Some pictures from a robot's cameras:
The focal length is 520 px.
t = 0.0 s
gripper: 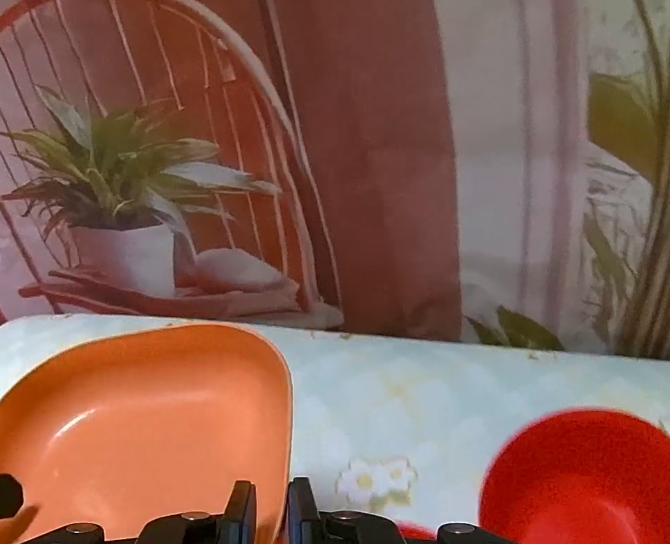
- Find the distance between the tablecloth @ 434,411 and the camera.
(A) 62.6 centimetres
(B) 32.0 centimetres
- (B) 32.0 centimetres
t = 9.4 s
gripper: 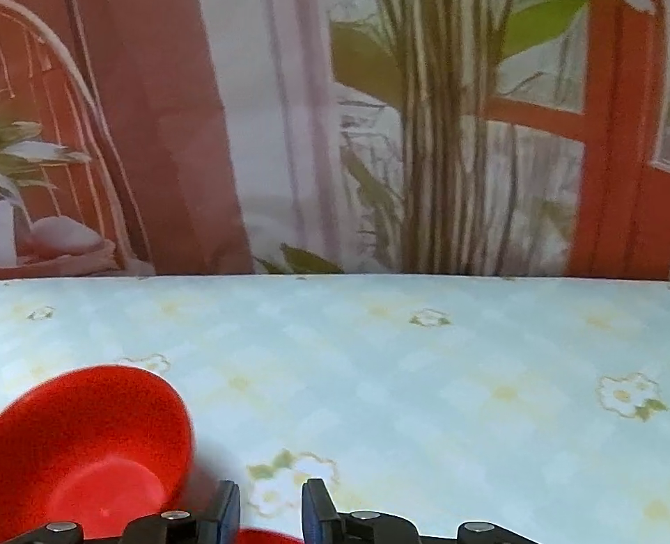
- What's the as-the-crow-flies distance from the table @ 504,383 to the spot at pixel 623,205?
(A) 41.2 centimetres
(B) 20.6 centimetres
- (B) 20.6 centimetres
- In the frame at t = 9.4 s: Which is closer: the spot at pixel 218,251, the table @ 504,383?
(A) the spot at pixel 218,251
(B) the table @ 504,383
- (B) the table @ 504,383
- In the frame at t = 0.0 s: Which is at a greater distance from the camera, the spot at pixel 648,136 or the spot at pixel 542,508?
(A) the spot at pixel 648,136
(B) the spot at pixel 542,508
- (A) the spot at pixel 648,136
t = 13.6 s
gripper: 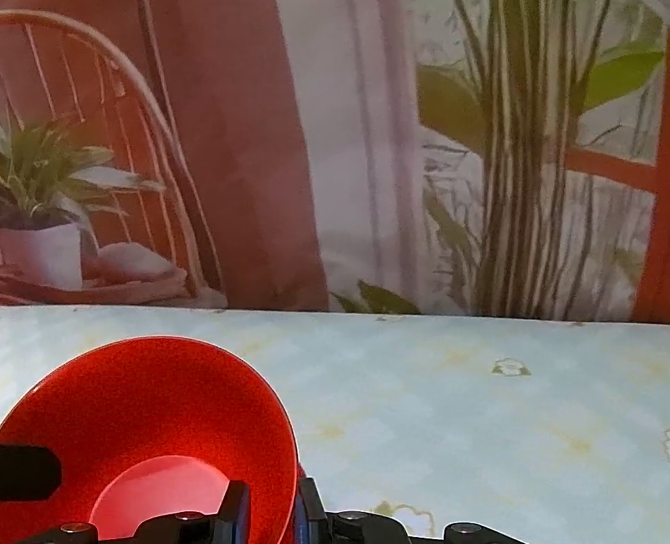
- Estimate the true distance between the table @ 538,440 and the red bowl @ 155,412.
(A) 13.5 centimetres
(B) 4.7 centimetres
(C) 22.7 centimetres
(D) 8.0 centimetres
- (C) 22.7 centimetres
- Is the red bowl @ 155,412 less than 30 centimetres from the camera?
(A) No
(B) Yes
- (B) Yes
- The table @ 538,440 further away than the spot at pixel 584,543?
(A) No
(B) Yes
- (B) Yes
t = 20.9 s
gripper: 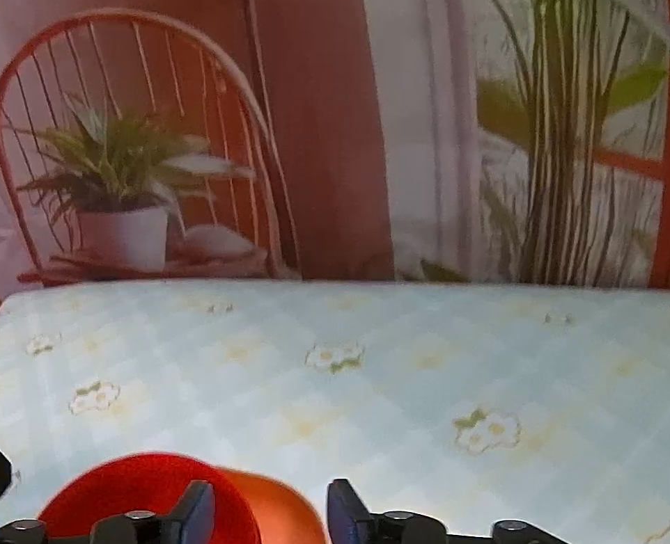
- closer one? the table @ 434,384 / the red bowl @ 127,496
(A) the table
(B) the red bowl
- (B) the red bowl
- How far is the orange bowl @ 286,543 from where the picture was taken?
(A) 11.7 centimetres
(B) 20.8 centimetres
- (B) 20.8 centimetres
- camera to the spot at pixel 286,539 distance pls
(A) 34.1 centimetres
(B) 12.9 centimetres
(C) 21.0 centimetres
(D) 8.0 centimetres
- (C) 21.0 centimetres
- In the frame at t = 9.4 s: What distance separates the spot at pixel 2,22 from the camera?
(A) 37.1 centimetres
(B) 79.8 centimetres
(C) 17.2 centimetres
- (A) 37.1 centimetres
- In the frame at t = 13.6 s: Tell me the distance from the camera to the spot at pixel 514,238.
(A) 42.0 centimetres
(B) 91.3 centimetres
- (A) 42.0 centimetres
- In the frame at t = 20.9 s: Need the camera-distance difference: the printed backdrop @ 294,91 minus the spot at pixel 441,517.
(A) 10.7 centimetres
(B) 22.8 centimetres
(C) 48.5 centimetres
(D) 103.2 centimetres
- (B) 22.8 centimetres
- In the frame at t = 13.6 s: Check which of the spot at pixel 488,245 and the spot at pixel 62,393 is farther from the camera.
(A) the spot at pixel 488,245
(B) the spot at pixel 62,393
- (A) the spot at pixel 488,245
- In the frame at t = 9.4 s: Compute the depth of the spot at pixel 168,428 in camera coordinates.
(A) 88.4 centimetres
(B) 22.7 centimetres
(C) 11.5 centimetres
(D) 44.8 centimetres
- (B) 22.7 centimetres
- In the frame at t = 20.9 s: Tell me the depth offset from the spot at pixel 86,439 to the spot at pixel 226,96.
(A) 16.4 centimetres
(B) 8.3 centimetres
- (A) 16.4 centimetres
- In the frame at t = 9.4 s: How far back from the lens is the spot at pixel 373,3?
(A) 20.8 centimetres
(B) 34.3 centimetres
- (B) 34.3 centimetres
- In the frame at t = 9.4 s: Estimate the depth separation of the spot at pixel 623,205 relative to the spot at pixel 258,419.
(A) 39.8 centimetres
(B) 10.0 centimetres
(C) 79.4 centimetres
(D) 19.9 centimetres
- (B) 10.0 centimetres
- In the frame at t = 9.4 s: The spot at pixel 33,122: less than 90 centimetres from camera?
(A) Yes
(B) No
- (A) Yes
